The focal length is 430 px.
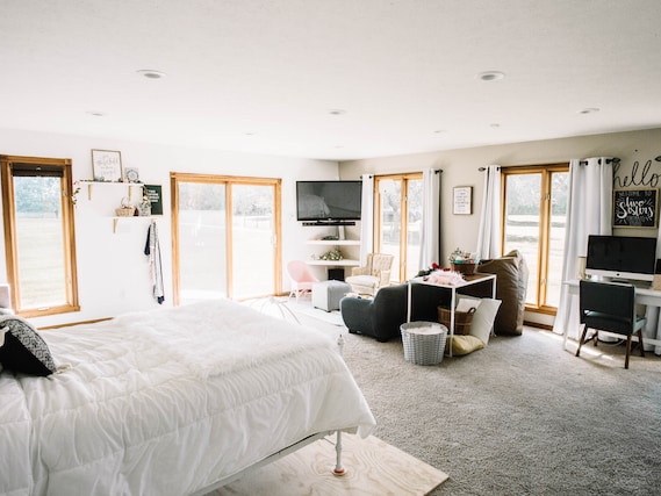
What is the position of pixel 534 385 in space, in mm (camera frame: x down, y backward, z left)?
(1224, -3814, -1826)

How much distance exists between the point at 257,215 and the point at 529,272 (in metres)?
4.31

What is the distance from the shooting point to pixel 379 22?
2.05 meters

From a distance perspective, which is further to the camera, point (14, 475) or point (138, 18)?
point (138, 18)

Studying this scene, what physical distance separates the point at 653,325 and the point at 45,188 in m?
7.19

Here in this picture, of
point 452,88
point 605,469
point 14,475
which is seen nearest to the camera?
point 14,475

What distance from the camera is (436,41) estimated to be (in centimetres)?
226

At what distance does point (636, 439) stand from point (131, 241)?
5.87 meters

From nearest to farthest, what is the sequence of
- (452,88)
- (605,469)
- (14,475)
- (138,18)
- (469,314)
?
1. (14,475)
2. (138,18)
3. (605,469)
4. (452,88)
5. (469,314)

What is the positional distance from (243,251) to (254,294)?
2.51 feet

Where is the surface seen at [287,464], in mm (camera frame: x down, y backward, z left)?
(1322, -2660, 261)

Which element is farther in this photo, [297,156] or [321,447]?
[297,156]

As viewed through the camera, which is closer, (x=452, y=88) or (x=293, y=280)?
(x=452, y=88)

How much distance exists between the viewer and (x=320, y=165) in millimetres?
7994

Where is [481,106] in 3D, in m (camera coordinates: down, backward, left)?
(-1.23, -3.71, -1.31)

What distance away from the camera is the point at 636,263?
4.55 meters

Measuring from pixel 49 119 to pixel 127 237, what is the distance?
1.90m

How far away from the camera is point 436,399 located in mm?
3545

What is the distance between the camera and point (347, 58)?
2557 millimetres

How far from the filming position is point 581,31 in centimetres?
211

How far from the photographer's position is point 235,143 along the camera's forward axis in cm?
599

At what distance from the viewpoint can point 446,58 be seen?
253 cm

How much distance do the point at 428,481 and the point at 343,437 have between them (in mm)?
664
